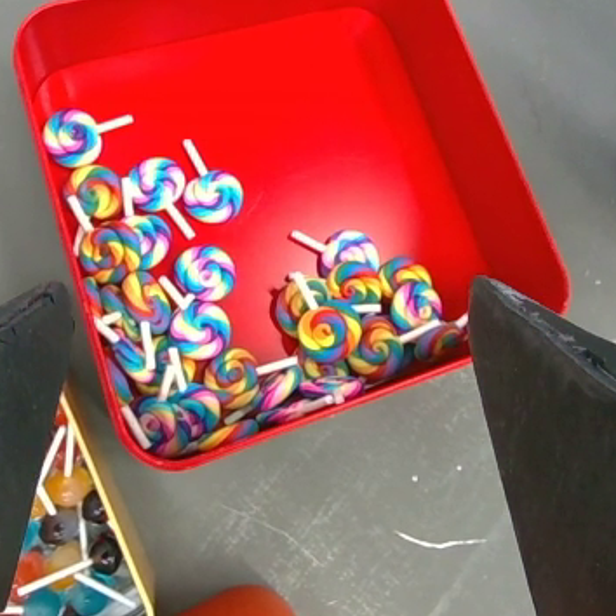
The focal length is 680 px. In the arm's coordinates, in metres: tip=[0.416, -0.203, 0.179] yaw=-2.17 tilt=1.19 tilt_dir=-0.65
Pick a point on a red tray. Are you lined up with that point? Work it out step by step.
Red tray: pixel (239, 53)
Spot straight below the gripper: (227, 362)
Offset right in the image ≈ 0.002 m
Offset up in the image ≈ 0.149 m
Image right, in the arm's axes = (cos(yaw), sin(yaw)) = (cos(-2.17), sin(-2.17)) = (-0.564, -0.826)
Image up, in the arm's axes = (-sin(yaw), cos(yaw)) = (0.826, -0.564)
Move = offset right × image right + offset up × image up = 0.002 × (-0.564, -0.826) + 0.149 × (0.826, -0.564) = (0.122, -0.086) m
Goal = tip + move = (0.416, -0.203) + (0.122, -0.086) = (0.538, -0.289) m
Distance to move = √(0.122² + (-0.086)²) = 0.149 m
Lined up (within 0.02 m)? 0.149 ≥ 0.02, so no
